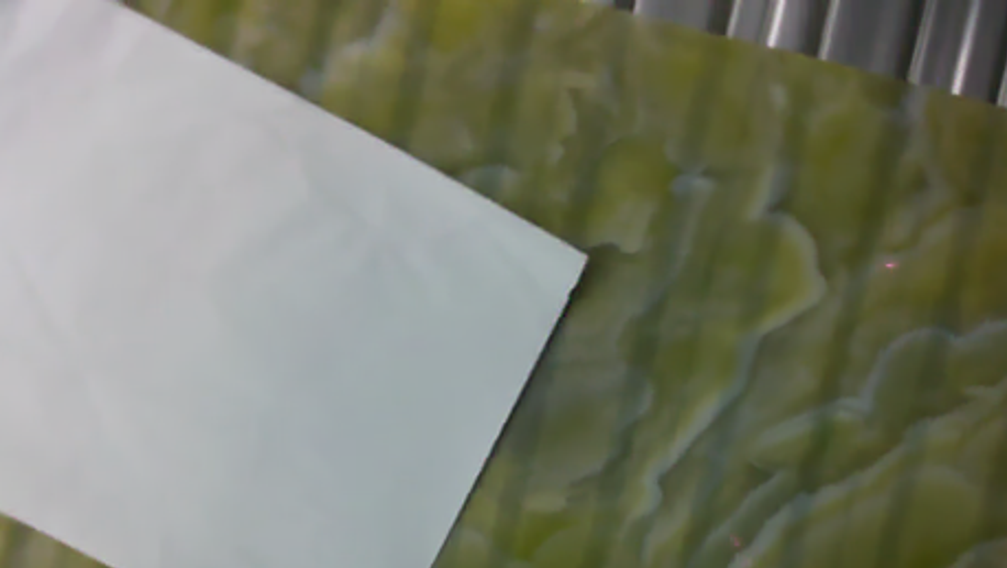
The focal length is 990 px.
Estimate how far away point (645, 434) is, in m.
0.419
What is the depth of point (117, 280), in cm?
41.4
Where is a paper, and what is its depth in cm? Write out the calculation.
Location: (150, 304)
Edge pixels: (48, 532), (273, 86)
Size in pixels = sqrt((273 - 48)^2 + (532 - 86)^2) = 500 px
Physical size ≈ 20.8 cm
Distance from the camera = focal length * physical size / size in pixels = 990 * 20.8 / 500 = 41.2 cm
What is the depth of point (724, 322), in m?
0.417
